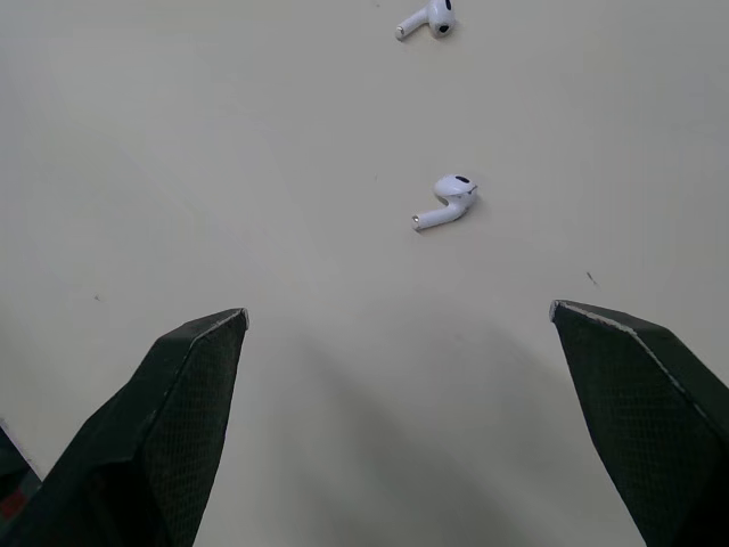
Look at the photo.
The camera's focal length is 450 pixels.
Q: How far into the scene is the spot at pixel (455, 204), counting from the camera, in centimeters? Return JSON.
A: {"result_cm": 18.4}
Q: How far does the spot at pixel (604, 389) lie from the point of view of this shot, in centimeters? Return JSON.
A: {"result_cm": 8.1}
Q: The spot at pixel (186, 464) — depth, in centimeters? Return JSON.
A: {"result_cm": 6.8}
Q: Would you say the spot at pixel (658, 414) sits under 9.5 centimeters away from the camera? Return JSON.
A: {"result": true}
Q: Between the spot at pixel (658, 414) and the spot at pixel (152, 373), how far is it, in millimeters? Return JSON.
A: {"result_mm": 77}
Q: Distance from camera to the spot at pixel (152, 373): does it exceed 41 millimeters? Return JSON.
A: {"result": true}
